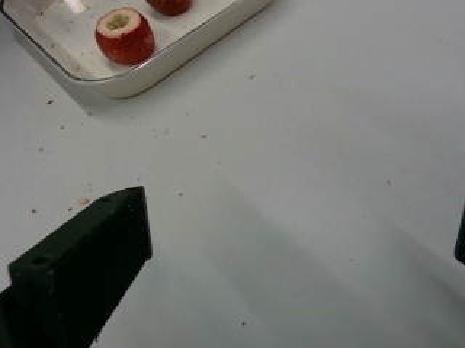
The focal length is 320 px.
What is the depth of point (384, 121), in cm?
14.6
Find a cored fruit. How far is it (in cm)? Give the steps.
Position in the image: (124, 34)
Edge pixels: (100, 49), (148, 25)
Apparent size = √((148 - 100)² + (49 - 25)²) = 54 px
Real size ≈ 2.9 cm
Distance = focal length × real size / apparent size = 320 × 2.9 / 54 = 17.2 cm
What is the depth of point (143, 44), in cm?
17.5
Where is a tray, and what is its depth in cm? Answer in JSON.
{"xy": [58, 31], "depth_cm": 21.1}
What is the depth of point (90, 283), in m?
0.062
